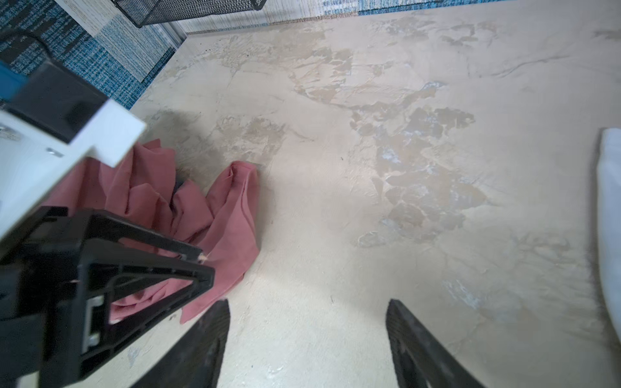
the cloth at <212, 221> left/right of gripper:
Left.
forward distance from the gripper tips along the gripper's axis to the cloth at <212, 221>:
15.5cm.
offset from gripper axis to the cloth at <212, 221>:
Left by 10.9cm, down by 5.9cm.
